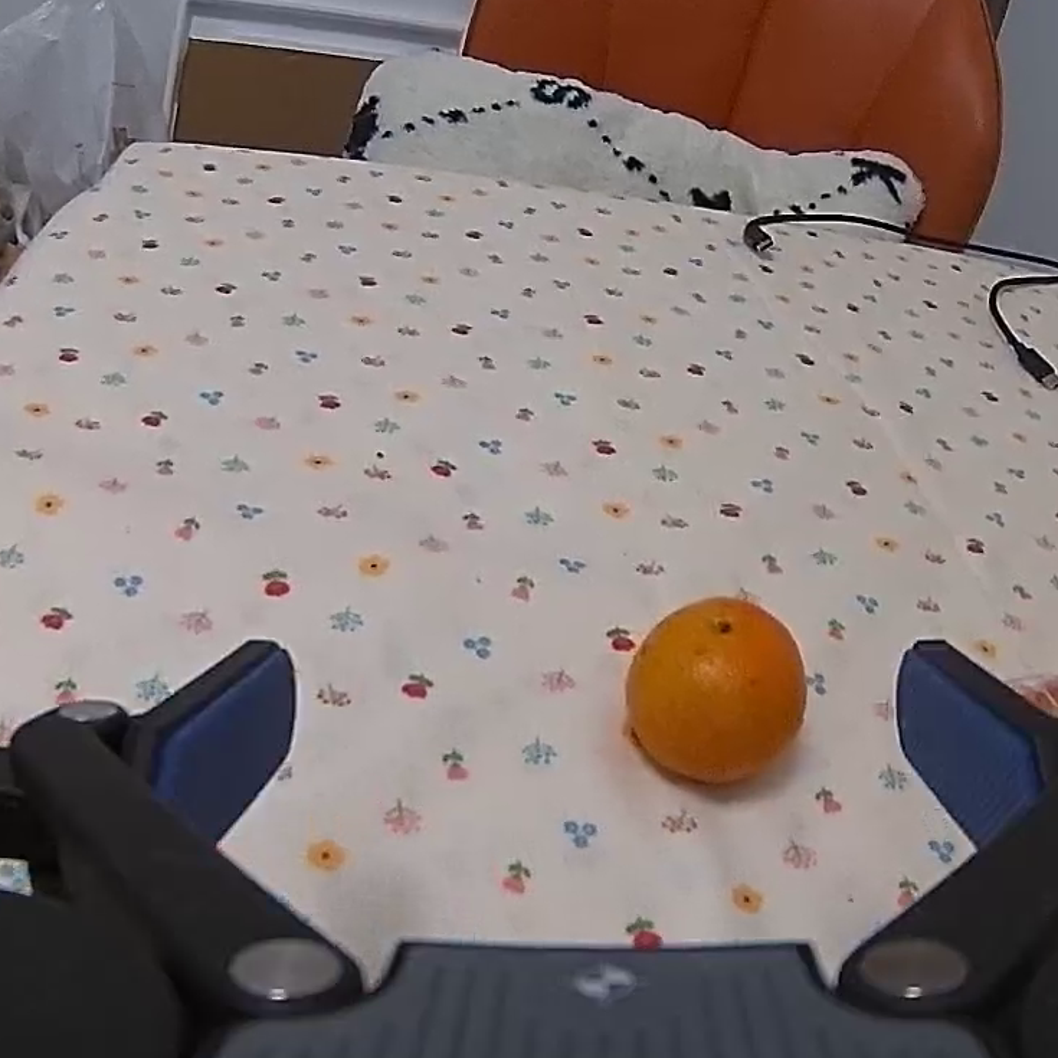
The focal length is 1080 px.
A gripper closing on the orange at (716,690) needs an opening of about 4.1 cm.
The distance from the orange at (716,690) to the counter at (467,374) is 17.1 cm.
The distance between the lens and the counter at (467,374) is 36.4 cm.
